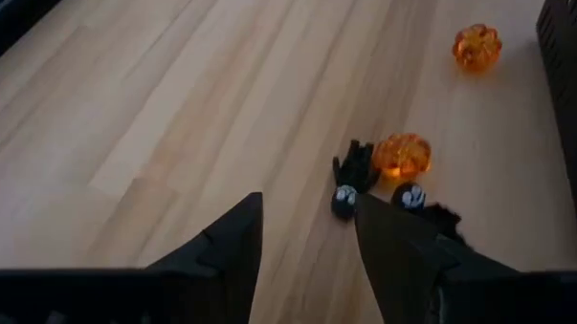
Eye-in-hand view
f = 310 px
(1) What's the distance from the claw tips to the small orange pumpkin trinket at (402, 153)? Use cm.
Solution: I'd put it at 5.1 centimetres.
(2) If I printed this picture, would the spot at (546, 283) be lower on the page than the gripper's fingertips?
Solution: Yes.
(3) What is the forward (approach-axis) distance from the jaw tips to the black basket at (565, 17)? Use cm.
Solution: 5.3 centimetres.
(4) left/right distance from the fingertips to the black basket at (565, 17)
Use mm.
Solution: Something like 113 millimetres right.
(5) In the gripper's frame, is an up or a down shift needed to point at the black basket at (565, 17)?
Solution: Shift up.
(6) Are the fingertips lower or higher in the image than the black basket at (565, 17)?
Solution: In the image, the fingertips appear lower than the black basket at (565, 17).
